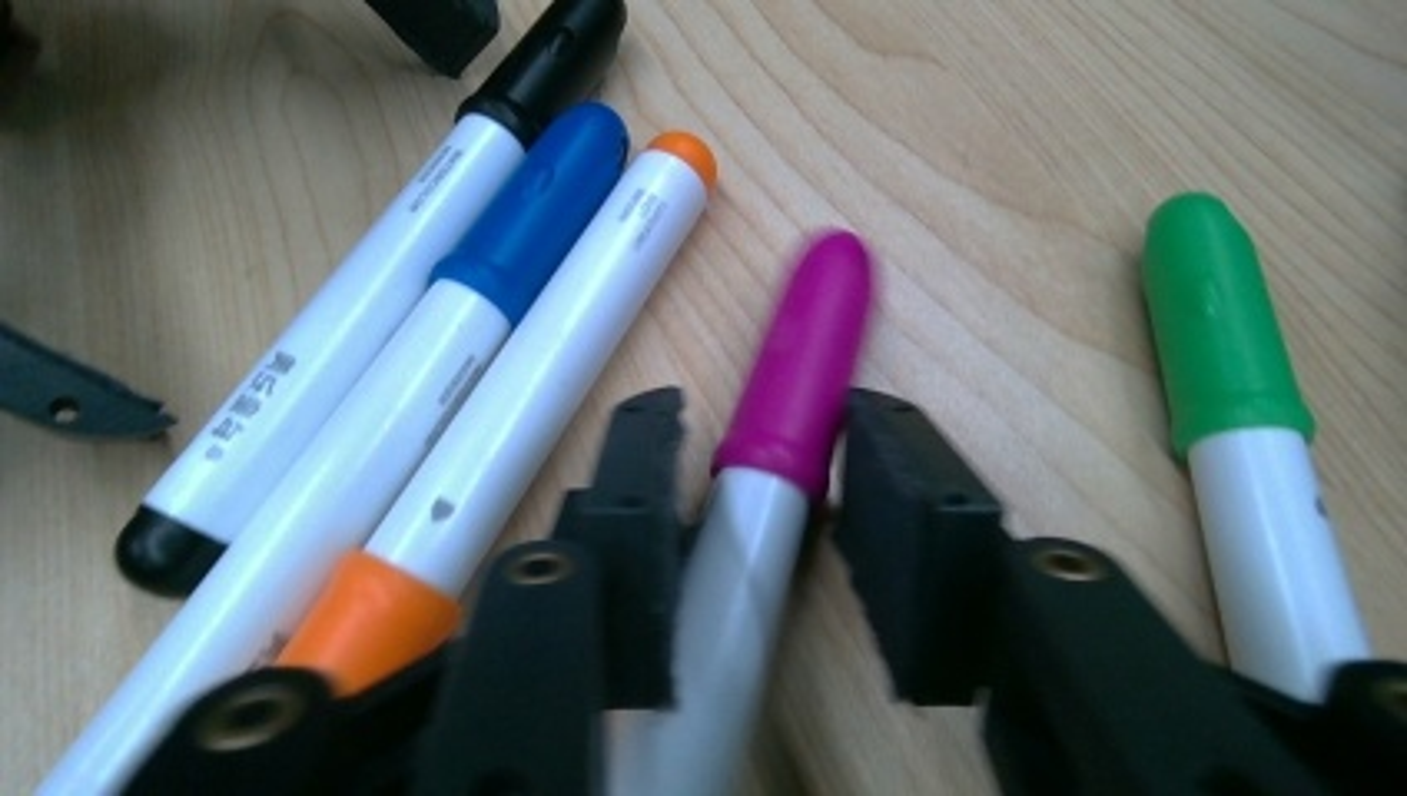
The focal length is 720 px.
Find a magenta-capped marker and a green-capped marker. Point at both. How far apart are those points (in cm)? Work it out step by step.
Magenta-capped marker: at (814, 349), depth ≈ 9.4 cm
Green-capped marker: at (1216, 343), depth ≈ 10.8 cm
Offset in the image plane ≈ 6.3 cm
Depth offset = 10.8 − 9.4 = 1.4 cm
Total distance = √(offset in the image plane² + depth offset²) = √(6.3² + 1.4²) = 6.5 cm
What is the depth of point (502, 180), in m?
0.127
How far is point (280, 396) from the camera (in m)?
0.102
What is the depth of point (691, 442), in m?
0.112
